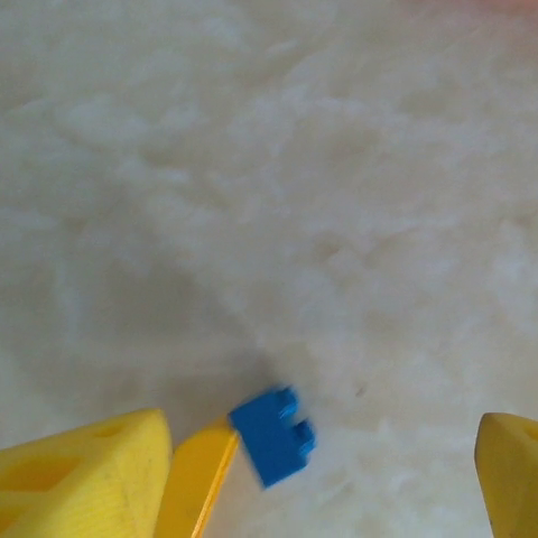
### In the image, which vertical direction moves the gripper away from the yellow brick at x=198, y=484?
Up

### Say left or right: where is the gripper relative to the yellow brick at x=198, y=484 in the picture?
Right

### Horizontally in the frame, is the hand to the right or left of the blue brick at x=274, y=436?
Right

### If the camera-carrying gripper advances 120 mm, do the fingertips travel past the point even with the blue brick at x=274, y=436?
Yes

